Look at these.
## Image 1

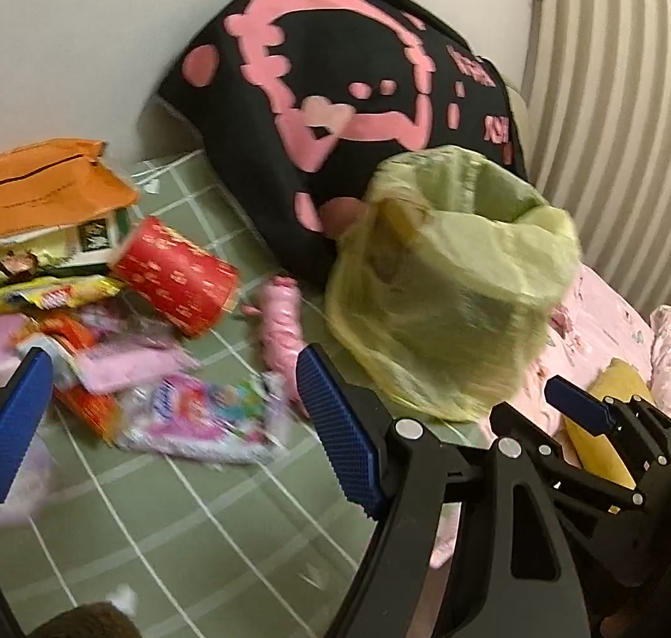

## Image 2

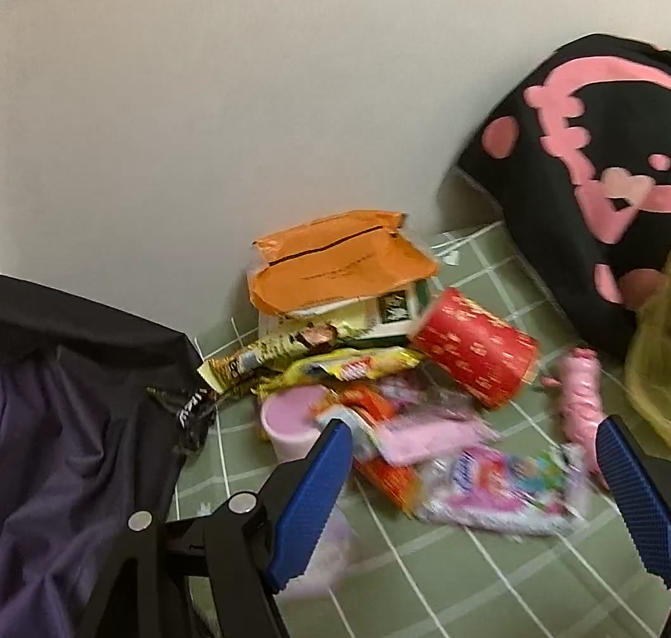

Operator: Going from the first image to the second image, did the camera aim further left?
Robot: Yes.
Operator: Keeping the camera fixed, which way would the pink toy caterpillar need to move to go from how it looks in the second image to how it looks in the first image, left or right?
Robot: Left.
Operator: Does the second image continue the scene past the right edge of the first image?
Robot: No.
